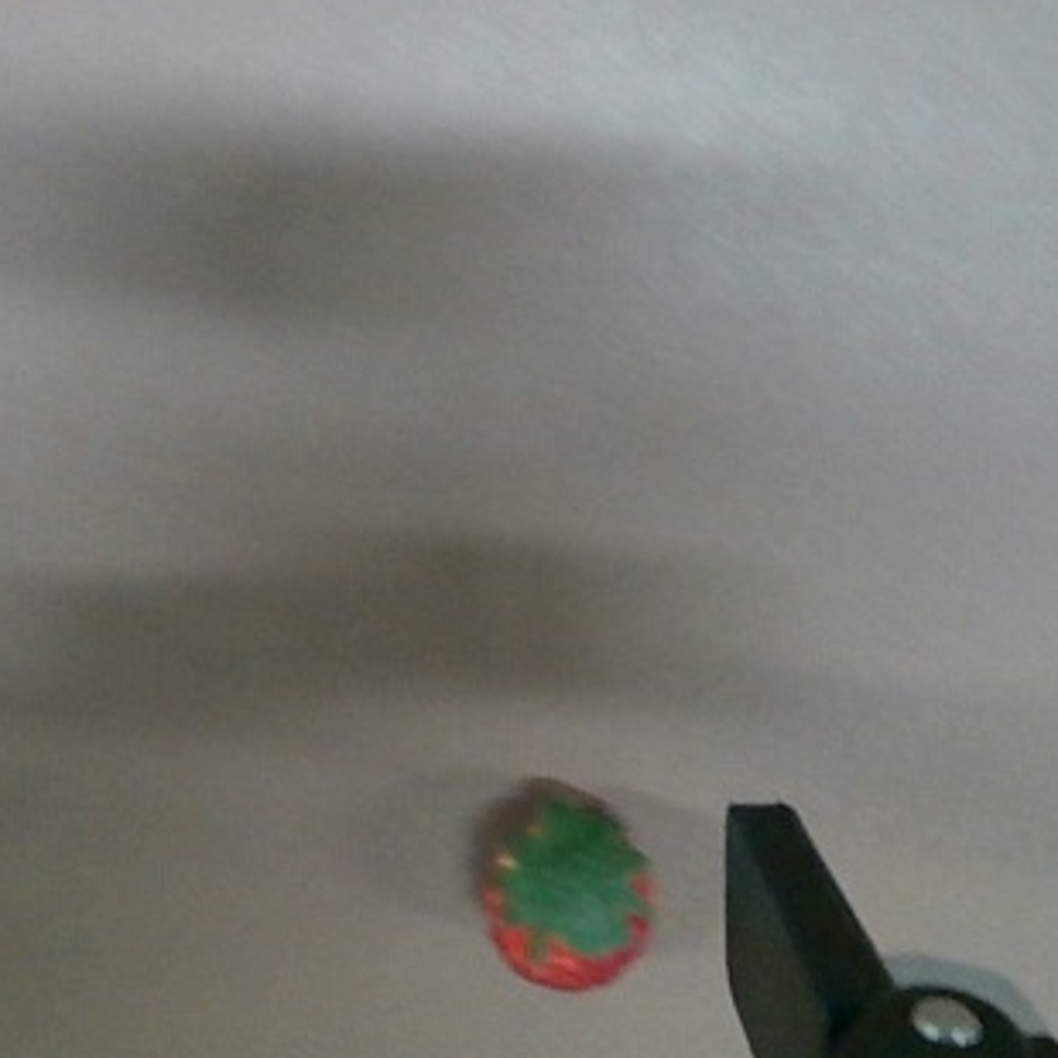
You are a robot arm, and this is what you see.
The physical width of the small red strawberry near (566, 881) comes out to 1.2 inches.
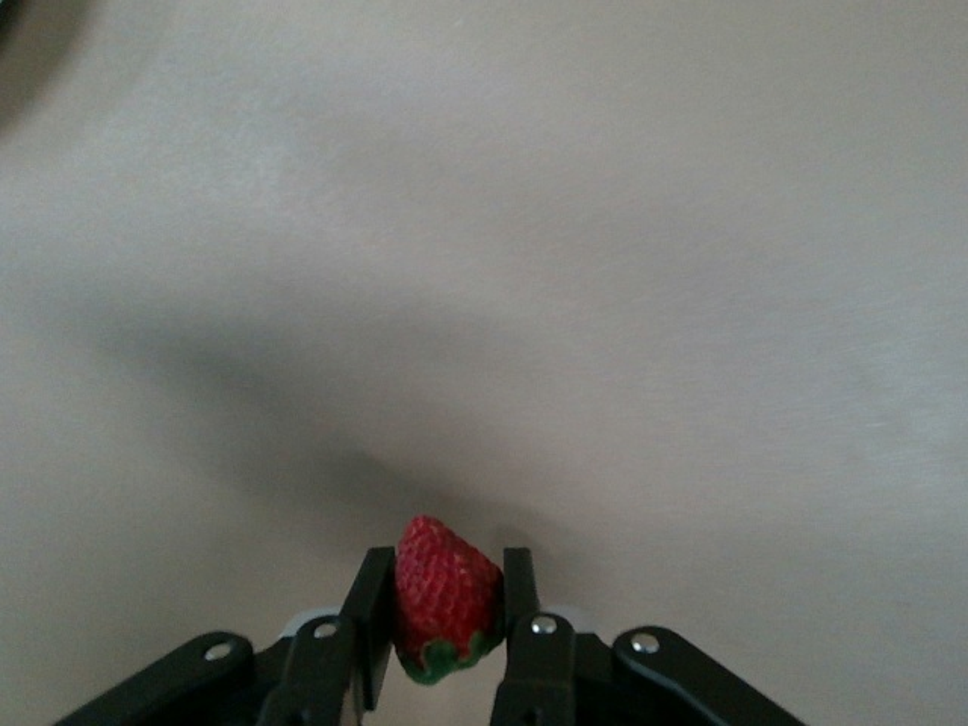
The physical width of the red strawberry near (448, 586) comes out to 0.9 inches.
